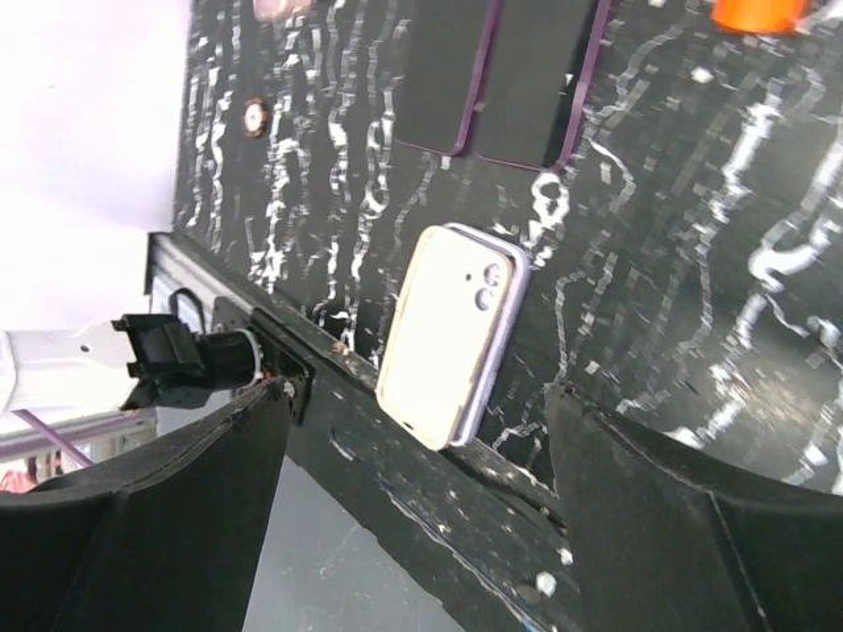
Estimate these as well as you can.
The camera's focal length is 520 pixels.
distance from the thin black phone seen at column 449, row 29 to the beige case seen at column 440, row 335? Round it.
Somewhere around 21 centimeters.
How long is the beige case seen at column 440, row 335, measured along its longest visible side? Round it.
It's 15 centimeters long.
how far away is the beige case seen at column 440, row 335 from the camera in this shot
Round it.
Close to 37 centimeters.
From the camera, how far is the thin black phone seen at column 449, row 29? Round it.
That's 36 centimeters.
